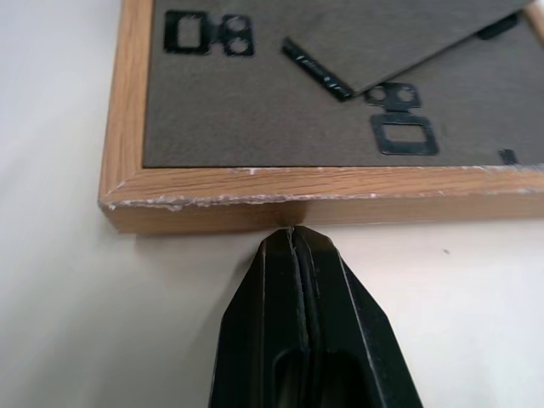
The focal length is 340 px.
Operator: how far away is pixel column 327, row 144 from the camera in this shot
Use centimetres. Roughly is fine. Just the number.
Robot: 9
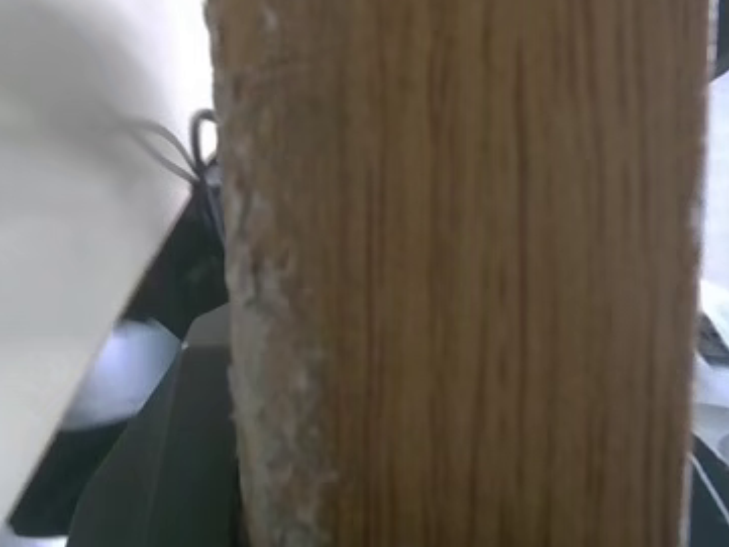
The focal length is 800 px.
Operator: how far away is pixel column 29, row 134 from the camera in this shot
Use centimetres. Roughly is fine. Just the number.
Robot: 20
